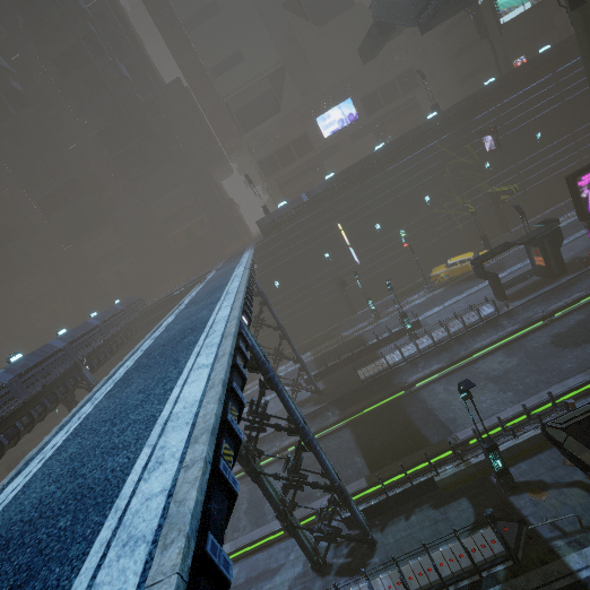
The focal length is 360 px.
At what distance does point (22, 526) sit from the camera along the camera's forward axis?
13.3 ft

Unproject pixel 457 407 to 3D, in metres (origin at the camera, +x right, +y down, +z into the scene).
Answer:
(9.50, 6.72, 21.76)

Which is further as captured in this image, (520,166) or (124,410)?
(520,166)

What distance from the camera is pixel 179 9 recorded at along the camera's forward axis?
47.1 m

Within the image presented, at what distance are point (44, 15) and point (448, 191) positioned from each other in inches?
1975

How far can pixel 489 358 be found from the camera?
964 inches

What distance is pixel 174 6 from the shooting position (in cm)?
4695

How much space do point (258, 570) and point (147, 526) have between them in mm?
17350

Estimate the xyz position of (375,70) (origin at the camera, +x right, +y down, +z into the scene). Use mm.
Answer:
(10349, -29263, 50738)

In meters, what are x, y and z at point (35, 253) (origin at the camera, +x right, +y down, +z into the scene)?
(-36.57, -5.74, 48.70)

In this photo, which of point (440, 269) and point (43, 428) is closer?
point (440, 269)

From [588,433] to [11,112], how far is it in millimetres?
60898

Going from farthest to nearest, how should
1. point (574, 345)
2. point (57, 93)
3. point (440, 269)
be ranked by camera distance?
1. point (57, 93)
2. point (440, 269)
3. point (574, 345)

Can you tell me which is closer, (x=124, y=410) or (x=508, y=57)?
(x=124, y=410)

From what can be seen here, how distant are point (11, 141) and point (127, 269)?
20.4 meters

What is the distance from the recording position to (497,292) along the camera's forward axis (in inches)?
1104

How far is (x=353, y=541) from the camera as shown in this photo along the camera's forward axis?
50.7 ft

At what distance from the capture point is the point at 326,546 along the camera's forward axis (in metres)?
15.8

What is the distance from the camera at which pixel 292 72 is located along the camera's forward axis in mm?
49761

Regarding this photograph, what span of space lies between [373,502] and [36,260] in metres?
53.0

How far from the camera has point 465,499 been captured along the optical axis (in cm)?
1505

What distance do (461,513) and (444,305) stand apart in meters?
20.2

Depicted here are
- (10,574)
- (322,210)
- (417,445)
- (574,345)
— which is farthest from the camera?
(322,210)
